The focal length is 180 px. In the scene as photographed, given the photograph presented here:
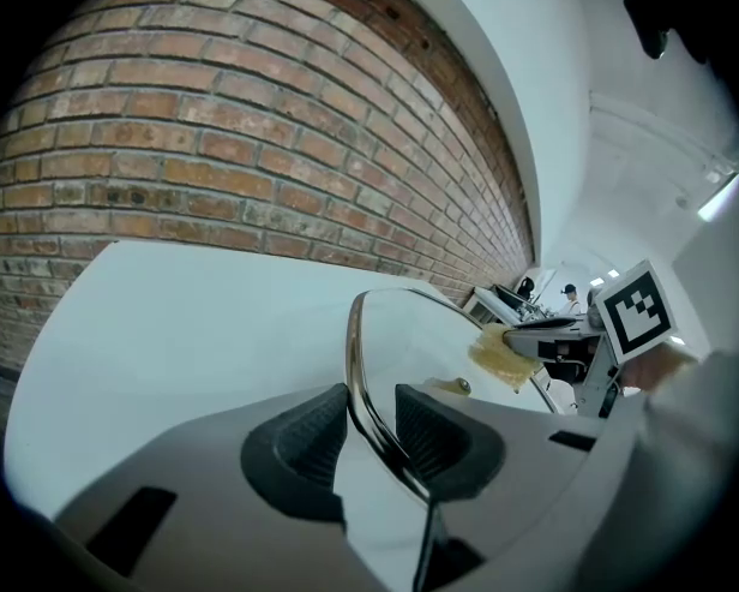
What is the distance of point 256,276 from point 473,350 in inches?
13.35

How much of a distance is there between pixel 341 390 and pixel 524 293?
9.563ft

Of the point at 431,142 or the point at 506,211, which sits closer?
the point at 431,142

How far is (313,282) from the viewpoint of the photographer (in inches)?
11.76

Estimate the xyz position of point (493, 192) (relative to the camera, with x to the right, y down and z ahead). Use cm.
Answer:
(59.6, -49.8, 70.2)

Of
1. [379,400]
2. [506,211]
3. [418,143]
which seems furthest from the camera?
[506,211]

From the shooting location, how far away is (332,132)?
30.4cm

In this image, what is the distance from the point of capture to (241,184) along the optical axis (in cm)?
28.1

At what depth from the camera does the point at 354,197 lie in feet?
1.403

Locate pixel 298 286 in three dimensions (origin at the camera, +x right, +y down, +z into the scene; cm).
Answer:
(-11.1, -1.5, 27.0)

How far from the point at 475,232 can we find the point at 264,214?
926mm

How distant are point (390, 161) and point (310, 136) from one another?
8.38 inches

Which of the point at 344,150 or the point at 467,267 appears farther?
the point at 467,267

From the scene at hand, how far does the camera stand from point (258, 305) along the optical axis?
7.94 inches

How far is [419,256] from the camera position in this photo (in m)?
0.707

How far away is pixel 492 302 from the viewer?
3.841 feet

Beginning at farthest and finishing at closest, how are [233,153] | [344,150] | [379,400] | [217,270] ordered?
[344,150]
[233,153]
[217,270]
[379,400]

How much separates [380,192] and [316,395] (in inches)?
19.70

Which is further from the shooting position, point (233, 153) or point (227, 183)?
point (227, 183)

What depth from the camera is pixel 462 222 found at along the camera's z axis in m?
0.721

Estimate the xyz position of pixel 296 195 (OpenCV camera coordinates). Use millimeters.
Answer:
(-160, -223, 354)

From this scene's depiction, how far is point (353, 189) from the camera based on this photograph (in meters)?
0.412

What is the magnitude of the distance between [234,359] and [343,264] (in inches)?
17.16
